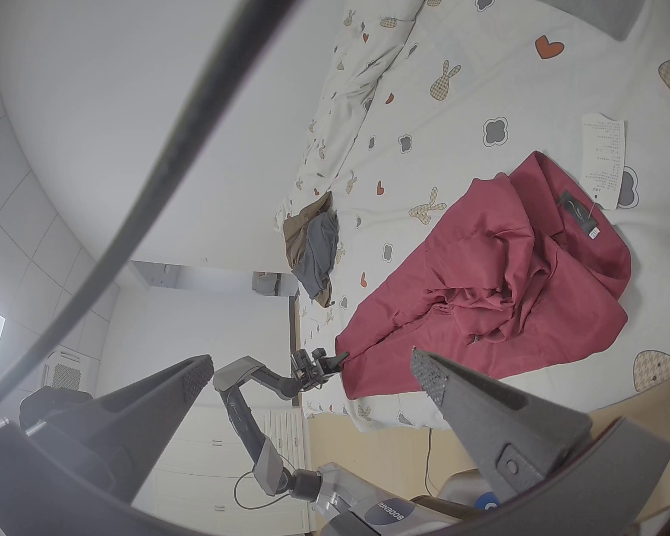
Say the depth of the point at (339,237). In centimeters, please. ~84.3 centimeters
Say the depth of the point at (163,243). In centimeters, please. ~194.0 centimeters
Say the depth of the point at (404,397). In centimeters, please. ~42.0 centimeters
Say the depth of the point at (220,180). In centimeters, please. ~141.7 centimeters
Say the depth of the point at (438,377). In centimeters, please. ~8.0 centimeters
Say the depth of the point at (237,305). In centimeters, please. ~317.6 centimeters
